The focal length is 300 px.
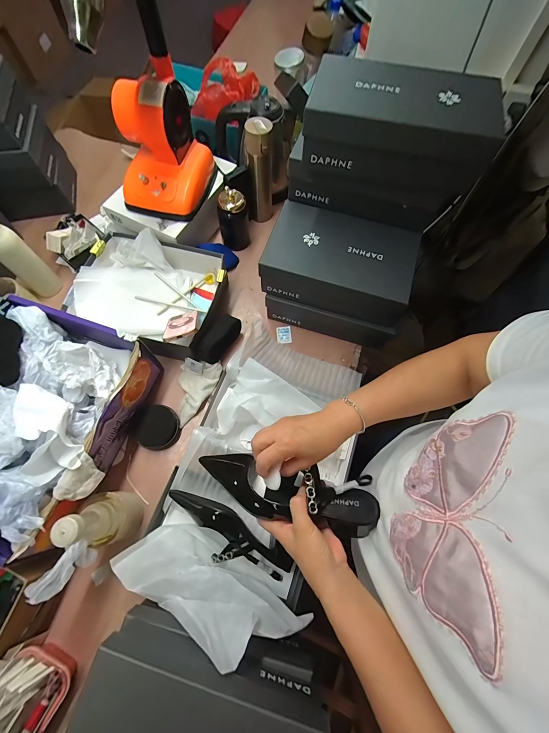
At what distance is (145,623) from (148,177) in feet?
2.818

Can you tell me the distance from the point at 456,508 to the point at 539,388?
0.122 metres

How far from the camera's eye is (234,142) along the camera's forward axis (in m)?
0.833

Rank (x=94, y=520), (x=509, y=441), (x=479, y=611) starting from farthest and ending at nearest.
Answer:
(x=94, y=520) → (x=509, y=441) → (x=479, y=611)

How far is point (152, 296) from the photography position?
732 millimetres

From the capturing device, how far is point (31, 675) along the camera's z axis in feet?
1.454

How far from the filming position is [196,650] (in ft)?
1.349

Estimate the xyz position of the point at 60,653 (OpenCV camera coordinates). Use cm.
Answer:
(-37.0, 49.6, 51.1)

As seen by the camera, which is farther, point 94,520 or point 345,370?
point 345,370

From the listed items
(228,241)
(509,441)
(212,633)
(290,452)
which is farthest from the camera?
(228,241)

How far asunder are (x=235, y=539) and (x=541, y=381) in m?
0.504

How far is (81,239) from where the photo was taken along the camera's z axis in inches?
29.34

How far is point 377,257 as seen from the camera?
588mm

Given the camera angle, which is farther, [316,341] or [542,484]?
[316,341]

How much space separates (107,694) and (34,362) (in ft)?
1.696

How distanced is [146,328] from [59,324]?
17.0cm

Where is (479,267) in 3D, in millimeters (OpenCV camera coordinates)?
(571, -275, 825)

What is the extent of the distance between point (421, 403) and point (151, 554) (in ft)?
1.701

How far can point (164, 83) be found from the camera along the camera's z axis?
582mm

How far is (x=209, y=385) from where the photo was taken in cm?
68.2

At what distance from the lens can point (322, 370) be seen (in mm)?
703

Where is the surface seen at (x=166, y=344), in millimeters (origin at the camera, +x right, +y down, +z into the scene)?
(-228, -47, 623)

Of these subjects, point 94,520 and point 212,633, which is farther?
point 94,520
